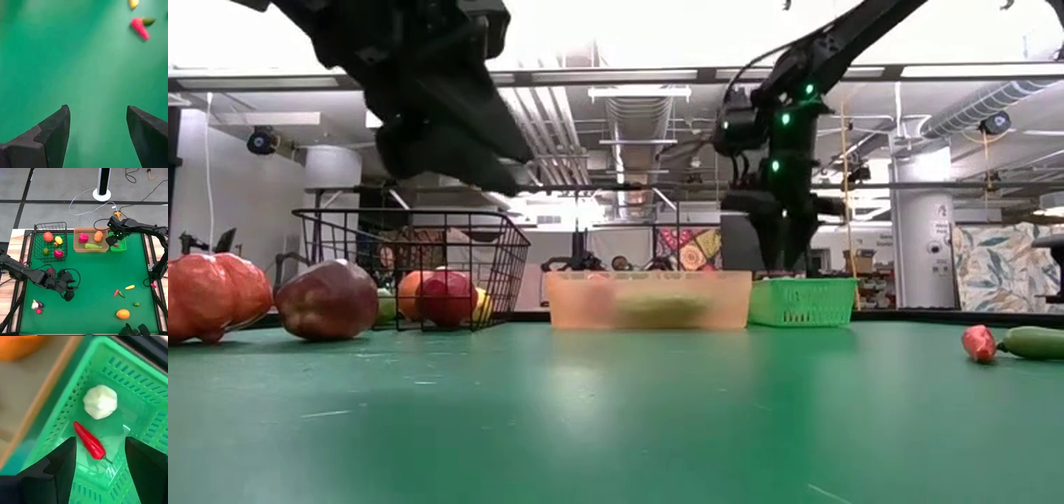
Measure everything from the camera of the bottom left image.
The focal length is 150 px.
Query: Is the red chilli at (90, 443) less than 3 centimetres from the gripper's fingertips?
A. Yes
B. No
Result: B
